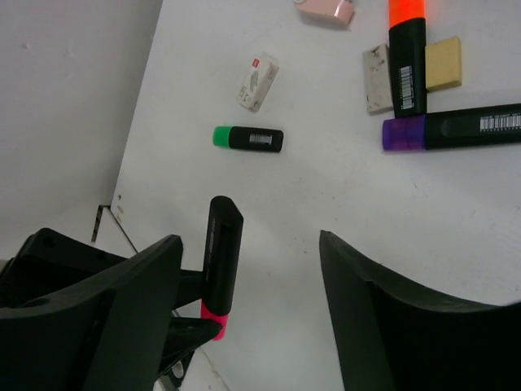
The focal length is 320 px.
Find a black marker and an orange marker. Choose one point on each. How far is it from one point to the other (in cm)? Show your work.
Black marker: at (236, 138), depth ~ 37.6 cm
Orange marker: at (408, 24), depth ~ 24.3 cm
Difference across the image ~ 15.5 cm
Depth difference = 37.6 - 24.3 = 13.3 cm
Distance = sqrt(difference across the image**2 + depth difference**2) = sqrt(15.5**2 + 13.3**2) = 20.4 cm
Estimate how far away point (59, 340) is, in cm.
5.9
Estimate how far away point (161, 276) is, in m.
0.117
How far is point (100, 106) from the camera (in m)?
0.617
